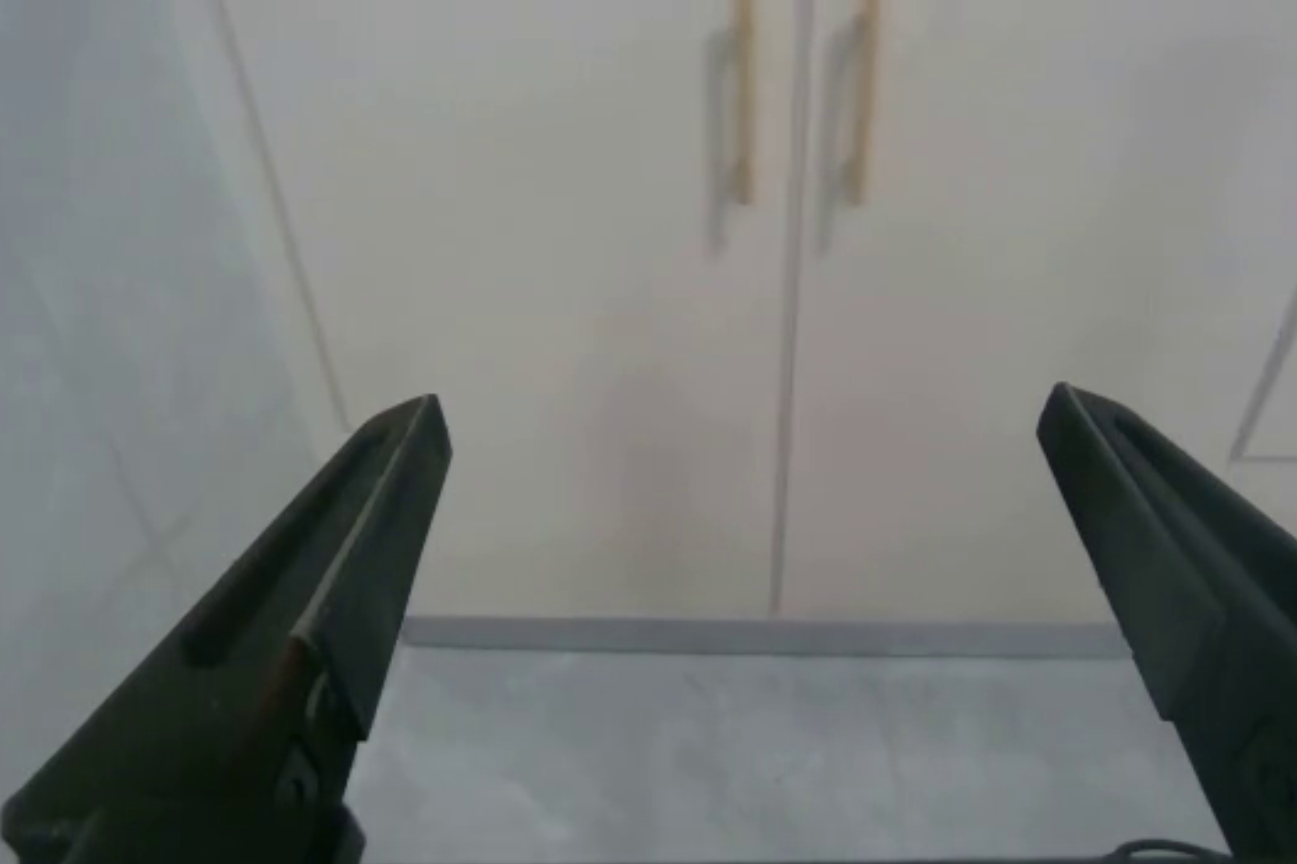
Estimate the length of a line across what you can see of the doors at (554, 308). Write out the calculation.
Actual size ≈ 39.2 cm
Edges: (318, 308), (781, 308)
Apparent size = 781 - 318 = 463 px
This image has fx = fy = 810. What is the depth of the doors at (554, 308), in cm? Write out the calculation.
Distance = focal length × actual size / apparent size = 810 × 39.2 / 463 = 68.6 cm
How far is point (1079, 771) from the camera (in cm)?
83.0
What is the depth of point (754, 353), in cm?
69.3
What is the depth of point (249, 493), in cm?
66.8
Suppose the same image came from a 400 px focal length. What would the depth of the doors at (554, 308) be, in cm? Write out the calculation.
Distance = focal length × actual size / apparent size = 400 × 39.2 / 463 = 33.9 cm
